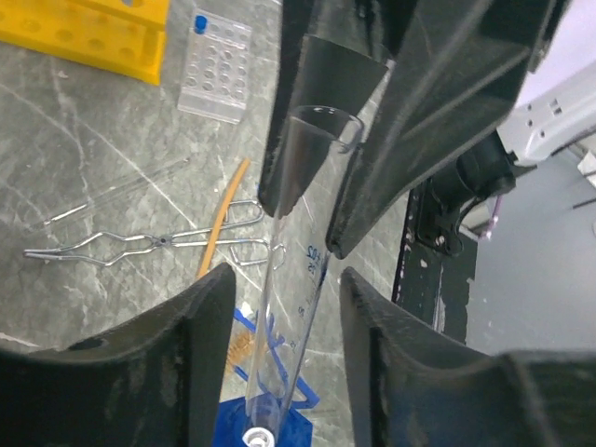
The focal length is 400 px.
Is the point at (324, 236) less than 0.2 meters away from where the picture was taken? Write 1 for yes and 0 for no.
1
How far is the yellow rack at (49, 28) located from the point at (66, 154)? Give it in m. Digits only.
0.145
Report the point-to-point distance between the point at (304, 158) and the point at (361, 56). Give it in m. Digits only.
0.042
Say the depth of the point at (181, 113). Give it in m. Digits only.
0.479
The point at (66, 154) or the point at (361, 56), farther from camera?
point at (66, 154)
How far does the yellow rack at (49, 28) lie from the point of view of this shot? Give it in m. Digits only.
0.430
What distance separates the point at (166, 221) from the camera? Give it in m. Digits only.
0.423
